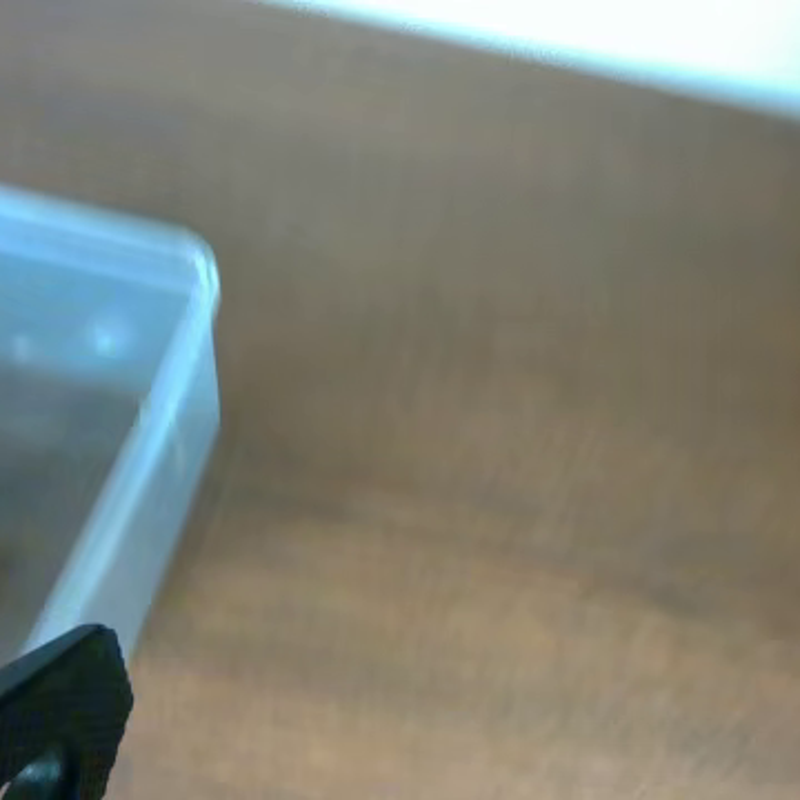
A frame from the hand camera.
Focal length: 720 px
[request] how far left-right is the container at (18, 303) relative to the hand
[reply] left by 19cm
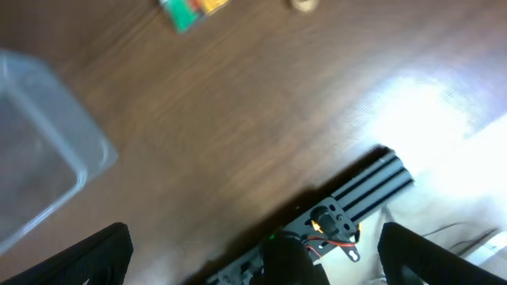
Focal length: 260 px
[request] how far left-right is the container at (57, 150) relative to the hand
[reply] left by 28cm
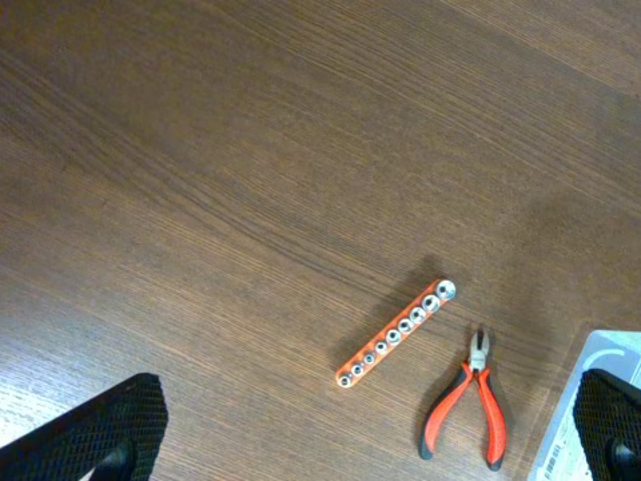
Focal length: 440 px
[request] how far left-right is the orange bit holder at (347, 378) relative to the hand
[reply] left by 2cm
